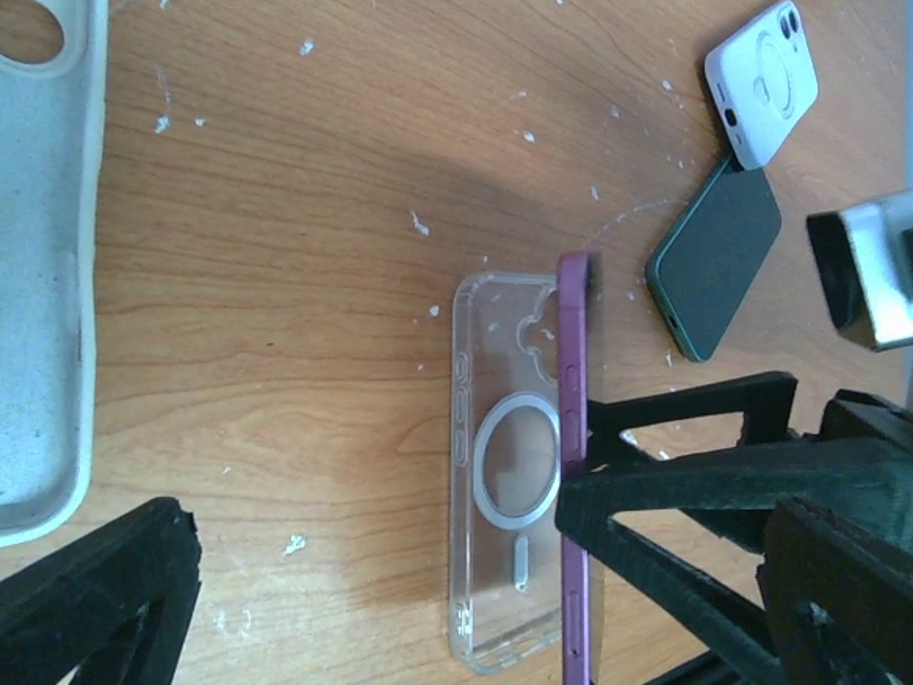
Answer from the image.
Euclidean distance to the gripper's fingertips: which is larger, that of the dark phone near (705, 262) or that of the white case near (761, 72)? Name the object.
Answer: white case
To bring the purple-edged phone near (573, 265) into line with the stationary gripper, toward which side of the picture should it be moved?
Answer: left
Considering only the image's vertical axis, to reach the purple-edged phone near (573, 265), which way does the white case near (761, 72) need to move?
Answer: down
which direction in depth does the white case near (761, 72) travel to get to the purple-edged phone near (573, 265): farther from the camera or closer to it?
Answer: closer
